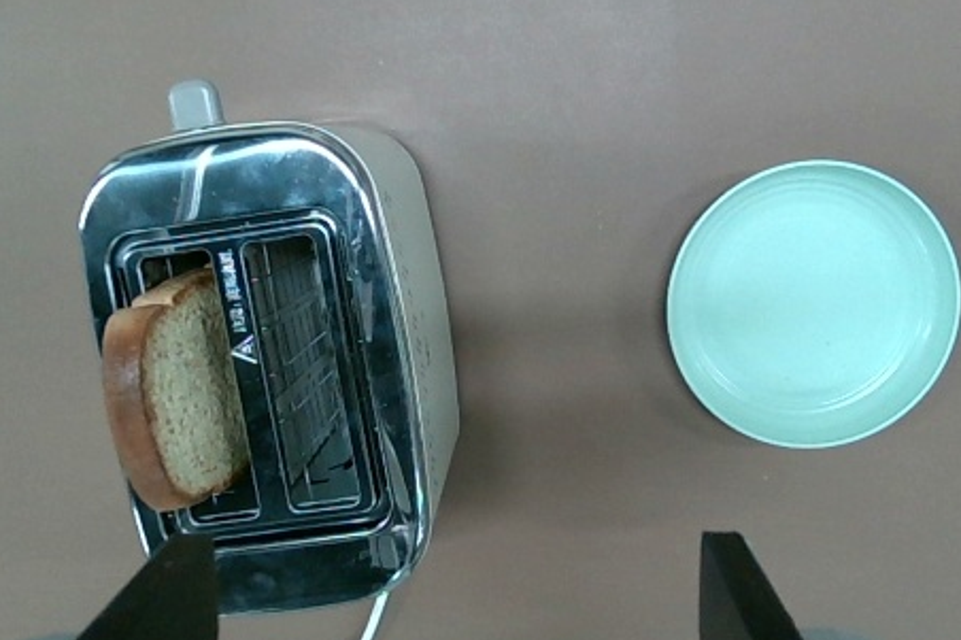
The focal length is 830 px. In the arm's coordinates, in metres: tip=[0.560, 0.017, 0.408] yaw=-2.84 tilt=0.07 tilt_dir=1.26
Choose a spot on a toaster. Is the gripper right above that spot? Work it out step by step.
Toaster: pixel (305, 217)
Going straight down, the gripper lands at: (522, 241)
Offset right in the image ≈ -0.098 m
Offset up in the image ≈ 0.039 m
Image right, in the arm's axes = (cos(yaw), sin(yaw)) = (cos(-2.84), sin(-2.84)) = (-0.955, -0.297)
Image up, in the arm's axes = (-sin(yaw), cos(yaw)) = (0.297, -0.955)
Move = offset right · image right + offset up · image up = -0.098 · (-0.955, -0.297) + 0.039 · (0.297, -0.955) = (0.105, -0.008) m
New position = tip + move = (0.560, 0.017) + (0.105, -0.008) = (0.665, 0.009) m
Distance to move = √(0.105² + (-0.008)²) = 0.105 m
Lined up (within 0.02 m)? 0.105 ≥ 0.02, so no
